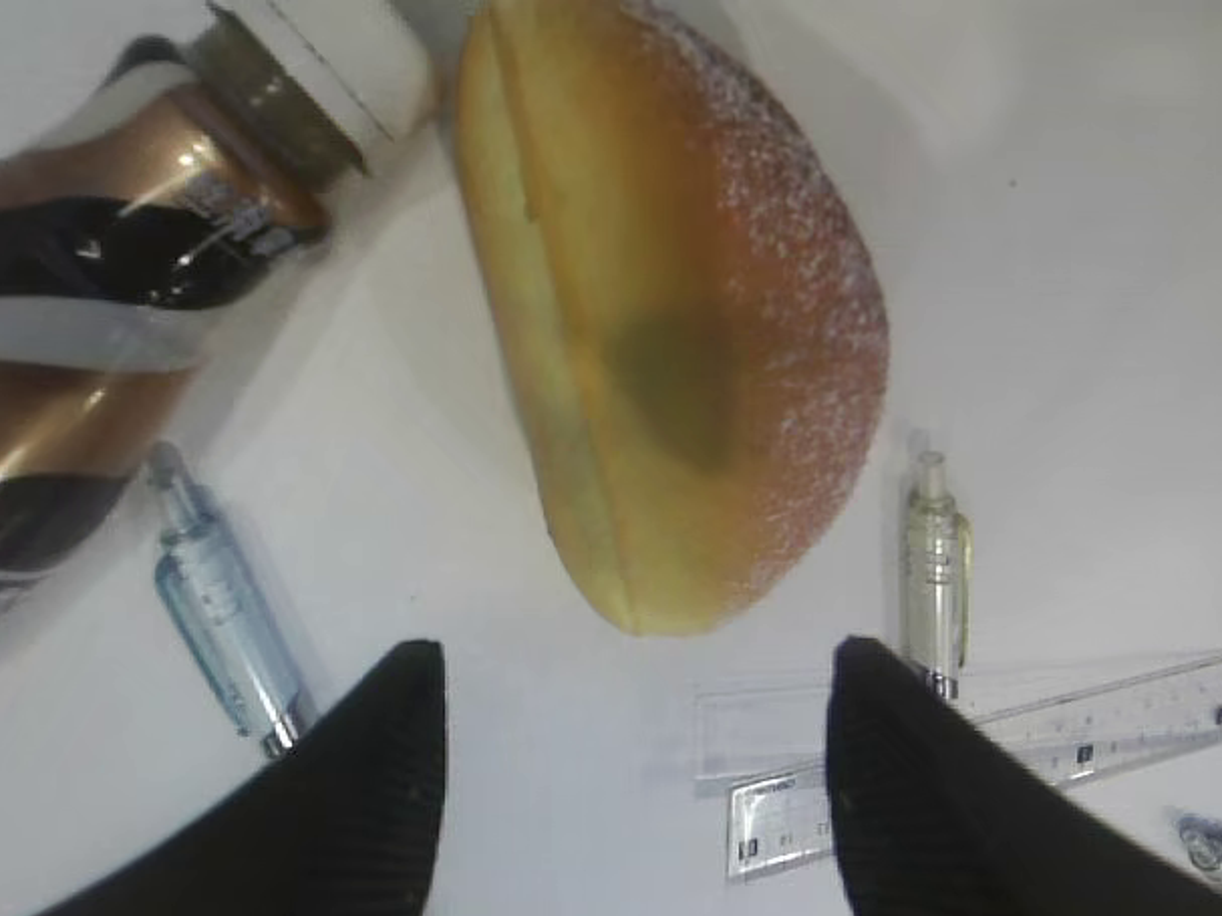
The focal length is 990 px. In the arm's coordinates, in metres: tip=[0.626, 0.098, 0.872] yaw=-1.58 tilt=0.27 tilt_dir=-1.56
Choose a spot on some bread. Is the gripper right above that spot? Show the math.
Bread: pixel (675, 262)
Where the gripper would land: (552, 523)
Offset right in the picture ≈ 0.015 m
Offset up in the picture ≈ 0.048 m
Picture right, in the arm's axes = (cos(yaw), sin(yaw)) = (cos(-1.58), sin(-1.58)) = (-0.009, -1.000)
Picture up, in the arm's axes = (-sin(yaw), cos(yaw)) = (1.000, -0.009)
Move = offset right · picture right + offset up · picture up = 0.015 · (-0.009, -1.000) + 0.048 · (1.000, -0.009) = (0.048, -0.015) m
Target = tip + move = (0.626, 0.098) + (0.048, -0.015) = (0.674, 0.083) m
Distance to move = √(0.048² + (-0.015)²) = 0.050 m
Lined up (within 0.02 m)? 0.050 ≥ 0.02, so no
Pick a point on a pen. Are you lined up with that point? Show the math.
Pen: pixel (210, 594)
Where the gripper would land: (552, 523)
Offset right in the picture ≈ -0.061 m
Offset up in the picture ≈ -0.022 m
Picture right, in the arm's axes = (cos(yaw), sin(yaw)) = (cos(-1.58), sin(-1.58)) = (-0.009, -1.000)
Picture up, in the arm's axes = (-sin(yaw), cos(yaw)) = (1.000, -0.009)
Move = offset right · picture right + offset up · picture up = -0.061 · (-0.009, -1.000) + (-0.022) · (1.000, -0.009) = (-0.021, 0.061) m
Target = tip + move = (0.626, 0.098) + (-0.021, 0.061) = (0.605, 0.159) m
Distance to move = √((-0.021)² + 0.061²) = 0.065 m
Lined up (within 0.02 m)? 0.065 ≥ 0.02, so no
